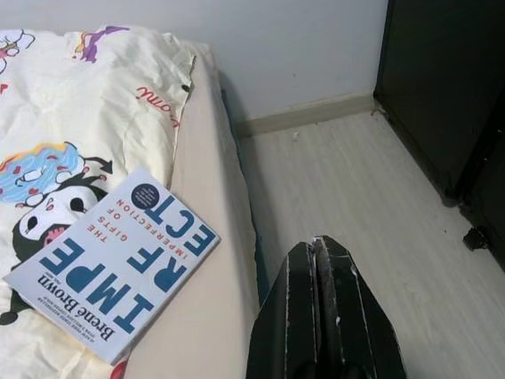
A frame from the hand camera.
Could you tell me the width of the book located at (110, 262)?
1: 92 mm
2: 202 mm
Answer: 2: 202 mm
